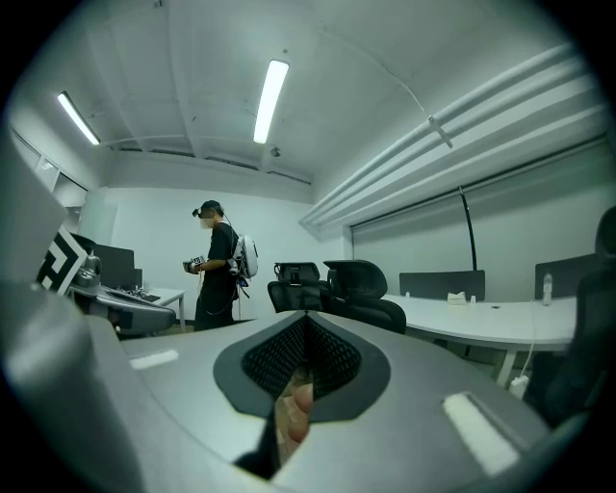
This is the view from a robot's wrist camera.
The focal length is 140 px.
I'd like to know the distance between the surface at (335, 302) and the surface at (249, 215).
My estimate is 2.44 m.

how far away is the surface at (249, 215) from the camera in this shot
Estimated at 2.61 m.

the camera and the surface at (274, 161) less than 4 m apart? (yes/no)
Yes

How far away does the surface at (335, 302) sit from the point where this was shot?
Around 0.67 m.

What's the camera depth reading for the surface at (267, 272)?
About 2.55 m.

